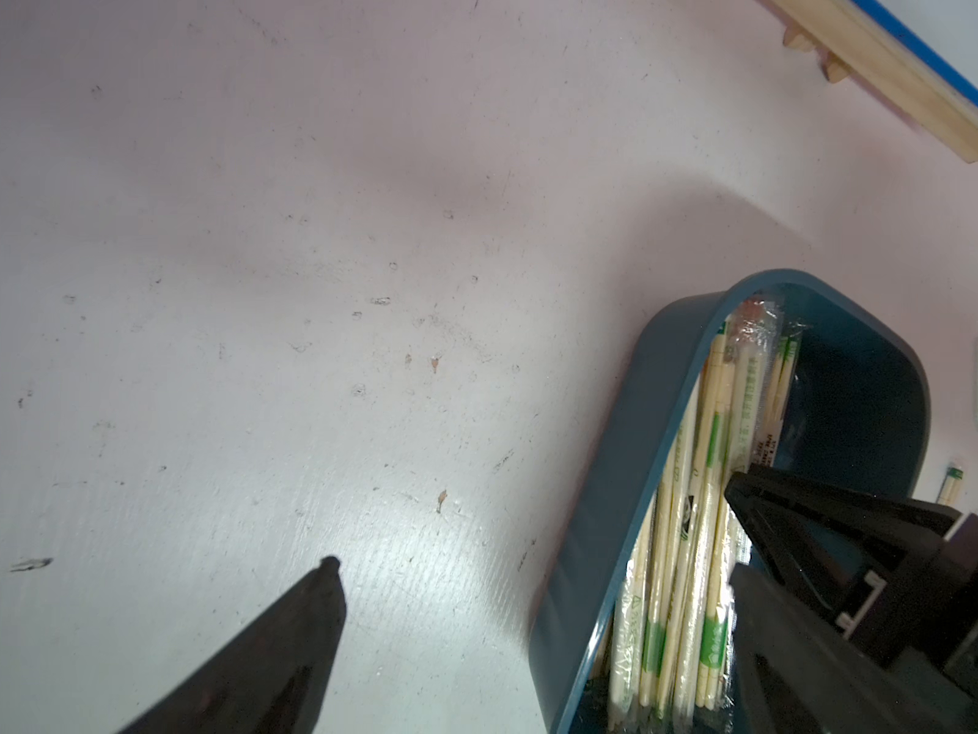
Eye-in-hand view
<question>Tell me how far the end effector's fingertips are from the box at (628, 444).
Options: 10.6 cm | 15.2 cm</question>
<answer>10.6 cm</answer>
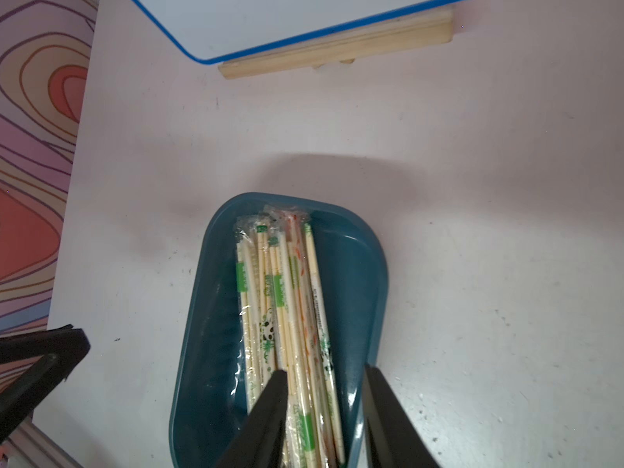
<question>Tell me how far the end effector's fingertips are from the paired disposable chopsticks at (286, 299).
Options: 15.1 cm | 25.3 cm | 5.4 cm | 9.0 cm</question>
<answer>15.1 cm</answer>
